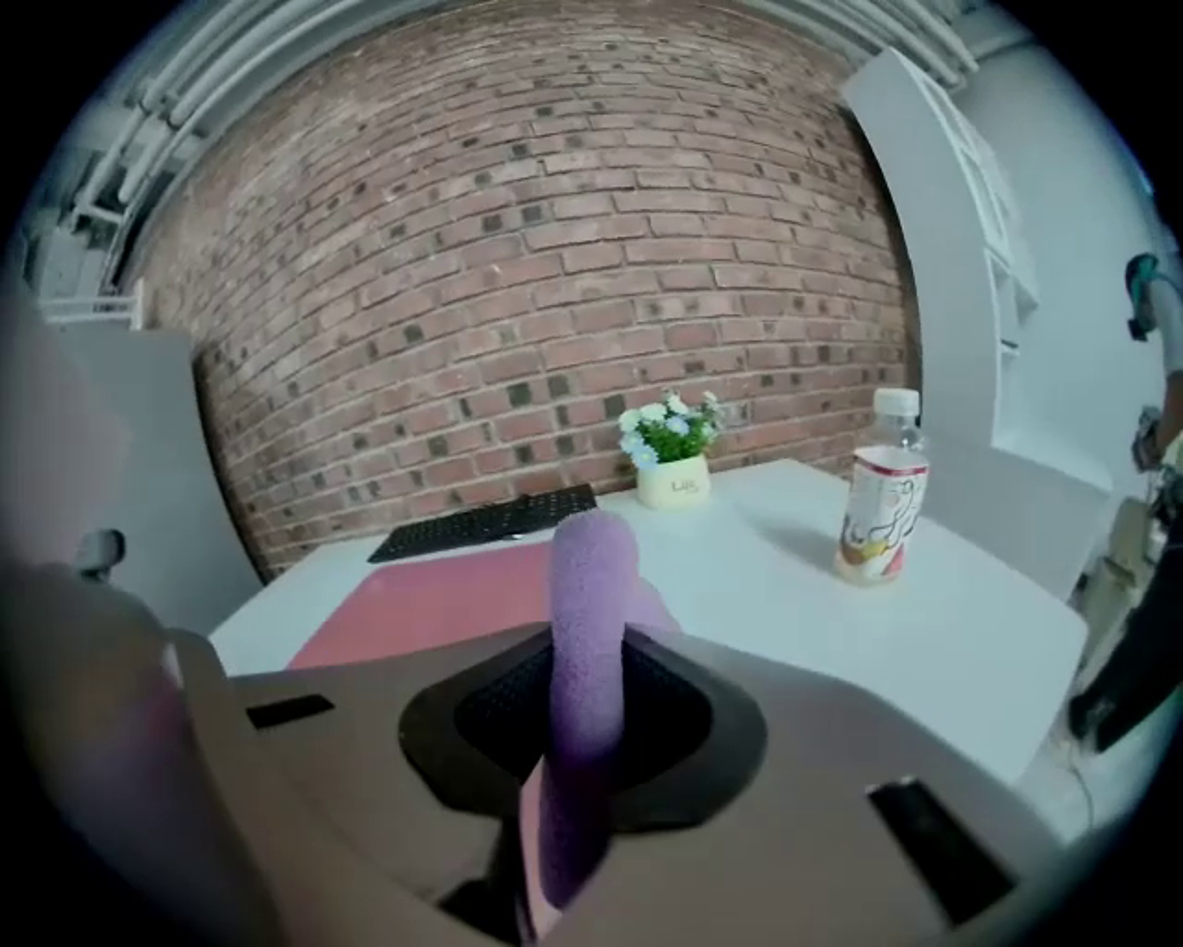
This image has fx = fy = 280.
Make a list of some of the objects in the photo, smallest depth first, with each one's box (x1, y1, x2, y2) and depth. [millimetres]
- pink desk mat: [288, 542, 678, 670], 308 mm
- white flower pot: [638, 455, 710, 509], 435 mm
- black keyboard: [368, 485, 597, 564], 482 mm

